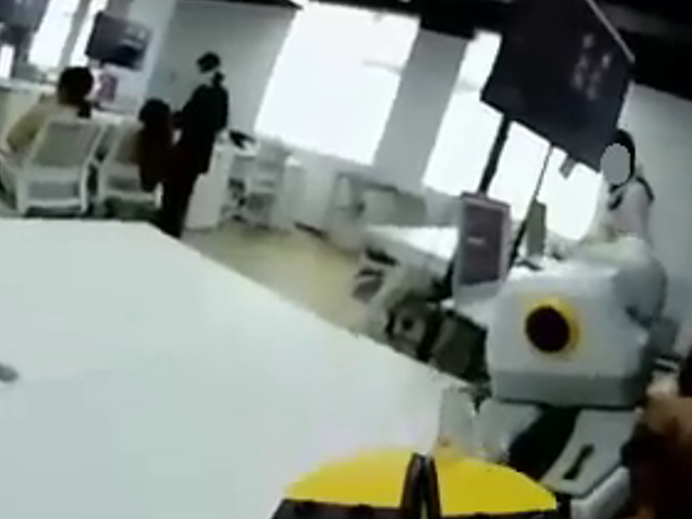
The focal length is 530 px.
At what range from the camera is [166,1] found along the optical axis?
5.208 meters

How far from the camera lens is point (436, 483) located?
0.099m

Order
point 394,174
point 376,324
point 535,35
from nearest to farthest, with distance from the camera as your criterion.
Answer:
point 535,35 < point 376,324 < point 394,174

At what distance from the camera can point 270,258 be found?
361.4cm

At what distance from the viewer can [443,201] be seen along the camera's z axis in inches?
164.35

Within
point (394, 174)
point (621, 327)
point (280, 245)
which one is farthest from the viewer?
point (394, 174)

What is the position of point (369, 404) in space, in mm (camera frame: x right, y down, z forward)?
(32, 222, 782)

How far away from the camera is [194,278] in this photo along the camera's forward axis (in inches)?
42.42

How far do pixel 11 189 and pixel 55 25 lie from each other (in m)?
3.930

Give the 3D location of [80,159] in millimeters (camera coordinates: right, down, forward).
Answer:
(-1408, -476, 2458)

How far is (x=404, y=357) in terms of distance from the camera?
3.278 feet

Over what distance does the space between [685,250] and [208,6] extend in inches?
216.93

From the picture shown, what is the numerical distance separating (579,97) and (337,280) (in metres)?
2.604

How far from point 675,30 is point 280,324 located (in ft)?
11.318

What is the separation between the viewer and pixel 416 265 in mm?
2234

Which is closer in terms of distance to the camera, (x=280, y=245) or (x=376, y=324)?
(x=376, y=324)

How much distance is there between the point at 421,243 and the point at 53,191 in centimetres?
186.5

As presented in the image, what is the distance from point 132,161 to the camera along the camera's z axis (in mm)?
2957

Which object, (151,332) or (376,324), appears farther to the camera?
(376,324)

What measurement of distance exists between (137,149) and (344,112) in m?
2.367

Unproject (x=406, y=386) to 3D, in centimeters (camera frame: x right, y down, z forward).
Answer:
(10.0, 22.0, 88.0)

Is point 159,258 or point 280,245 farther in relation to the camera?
point 280,245

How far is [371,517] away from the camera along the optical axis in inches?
3.31
